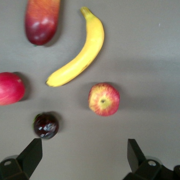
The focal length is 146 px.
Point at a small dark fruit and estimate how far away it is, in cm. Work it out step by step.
Location: (46, 125)
Endpoints: (36, 116), (55, 135)
Size in the image = sqrt((55 - 36)^2 + (135 - 116)^2) = 27 px
Physical size: about 6.1 cm
Depth = focal length * physical size / size in the image = 146 * 6.1 / 27 = 33.0 cm
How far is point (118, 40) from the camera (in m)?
0.329
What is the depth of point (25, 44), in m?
0.337
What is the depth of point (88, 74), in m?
0.348
